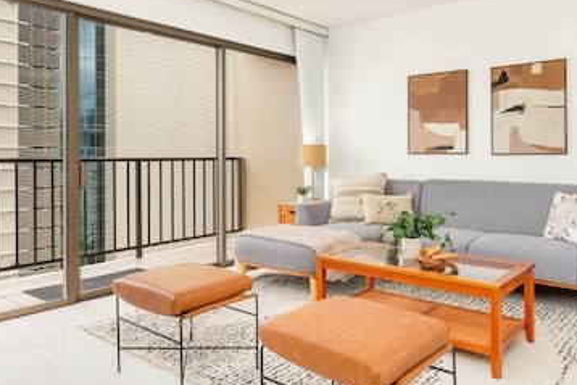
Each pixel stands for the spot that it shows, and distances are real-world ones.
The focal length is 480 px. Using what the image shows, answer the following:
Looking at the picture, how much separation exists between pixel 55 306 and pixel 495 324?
2.92m

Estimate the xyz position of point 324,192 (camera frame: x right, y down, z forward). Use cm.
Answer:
(43, -1, 539)

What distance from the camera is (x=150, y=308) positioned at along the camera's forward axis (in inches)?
94.5

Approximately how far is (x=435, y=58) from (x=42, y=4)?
3212mm

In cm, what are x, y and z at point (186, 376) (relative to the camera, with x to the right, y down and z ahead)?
(-46, 85, 242)

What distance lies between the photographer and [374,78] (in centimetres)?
494

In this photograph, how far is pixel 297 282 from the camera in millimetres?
4025

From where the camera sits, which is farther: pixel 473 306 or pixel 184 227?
pixel 184 227

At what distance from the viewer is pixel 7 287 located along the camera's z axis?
422 cm

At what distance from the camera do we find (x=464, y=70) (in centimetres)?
421

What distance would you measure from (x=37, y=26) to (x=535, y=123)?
4134 mm

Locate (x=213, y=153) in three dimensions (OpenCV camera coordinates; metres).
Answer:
(-0.74, -0.42, 5.14)

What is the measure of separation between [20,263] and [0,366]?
6.68 feet

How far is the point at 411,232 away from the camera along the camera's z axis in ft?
9.17

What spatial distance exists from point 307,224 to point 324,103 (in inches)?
66.2

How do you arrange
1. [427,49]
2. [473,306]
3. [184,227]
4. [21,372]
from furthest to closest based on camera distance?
[184,227] → [427,49] → [473,306] → [21,372]

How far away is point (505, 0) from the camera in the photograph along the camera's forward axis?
12.8 feet

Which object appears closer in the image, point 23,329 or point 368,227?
point 23,329

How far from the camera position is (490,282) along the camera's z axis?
2295mm

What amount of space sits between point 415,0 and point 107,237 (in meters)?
3.72

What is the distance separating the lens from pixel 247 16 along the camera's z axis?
4.65 metres

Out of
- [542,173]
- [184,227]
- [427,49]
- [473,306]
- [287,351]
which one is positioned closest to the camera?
[287,351]
